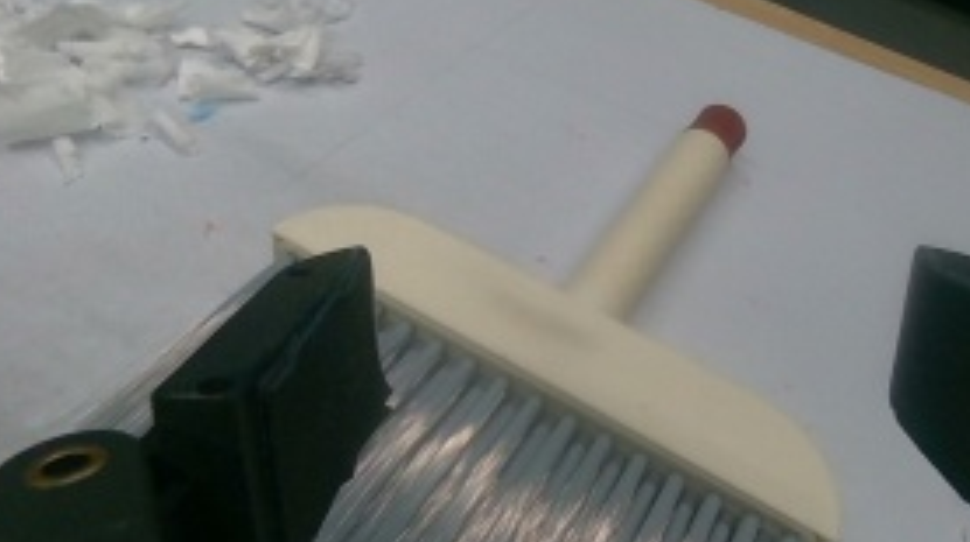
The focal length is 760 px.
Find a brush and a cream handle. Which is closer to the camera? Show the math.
Brush: pixel (579, 519), depth ≈ 16.9 cm
Cream handle: pixel (621, 264), depth ≈ 24.4 cm
Depths: 16.9 < 24.4
Answer: brush
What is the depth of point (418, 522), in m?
0.160
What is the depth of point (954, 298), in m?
0.086
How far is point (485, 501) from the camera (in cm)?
16.7
